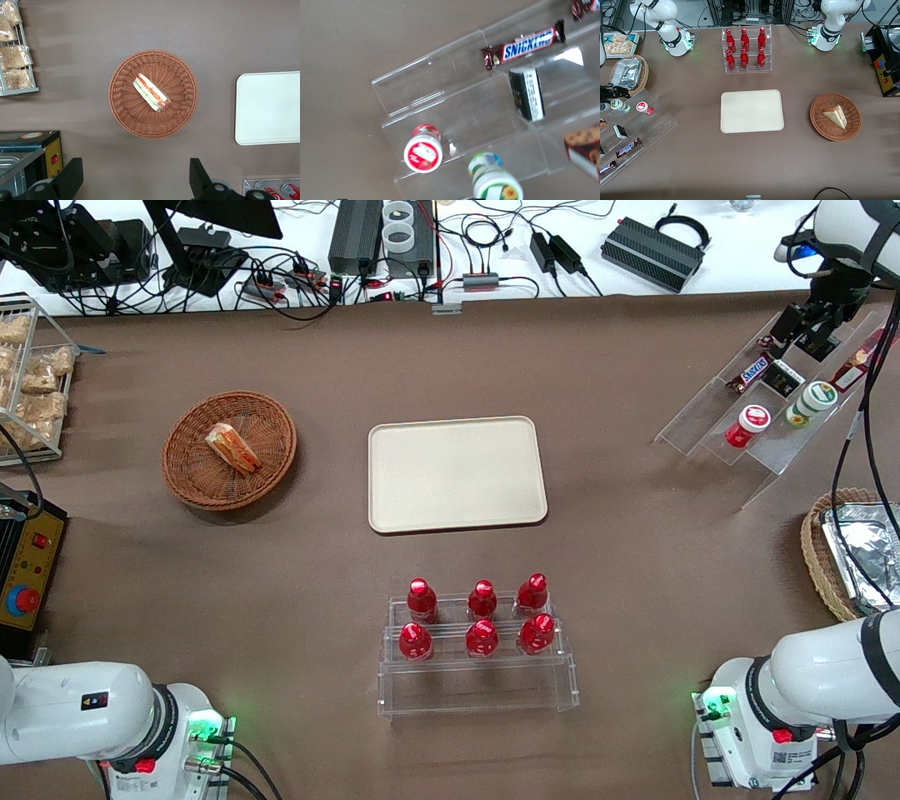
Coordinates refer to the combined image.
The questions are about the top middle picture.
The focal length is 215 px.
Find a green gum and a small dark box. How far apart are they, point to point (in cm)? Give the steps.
Green gum: at (496, 190), depth ≈ 24.8 cm
Small dark box: at (527, 95), depth ≈ 30.4 cm
Gap in the image plane ≈ 13.4 cm
Depth gap = 30.4 - 24.8 = 5.6 cm
Straight-line distance = √(gap in the image plane² + depth gap²) = √(13.4² + 5.6²) = 14.5 cm
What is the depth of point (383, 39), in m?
0.427
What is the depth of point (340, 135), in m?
0.490
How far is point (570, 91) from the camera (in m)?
0.423
